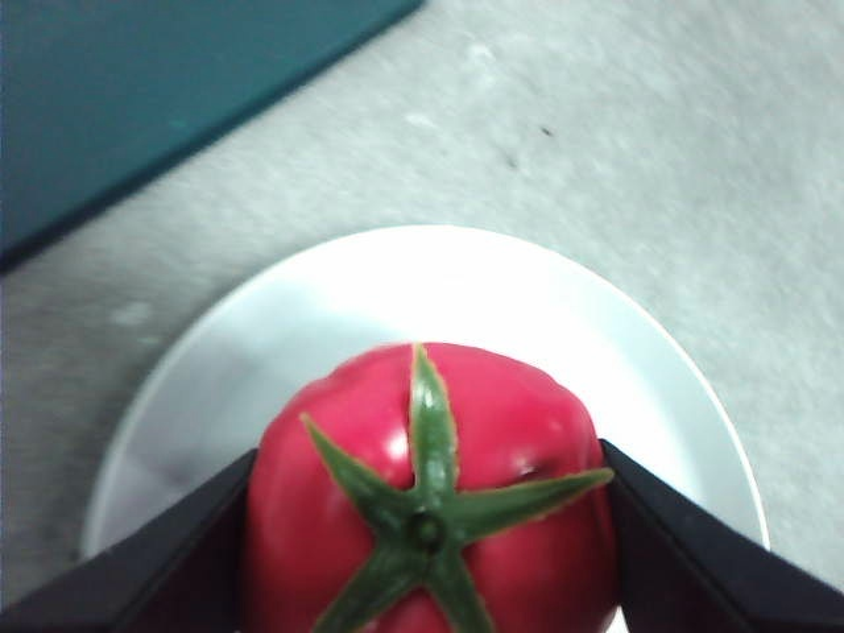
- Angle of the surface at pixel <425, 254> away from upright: 49 deg
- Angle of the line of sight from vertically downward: 25 deg
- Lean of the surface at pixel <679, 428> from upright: 54 deg
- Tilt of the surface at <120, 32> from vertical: 89 deg
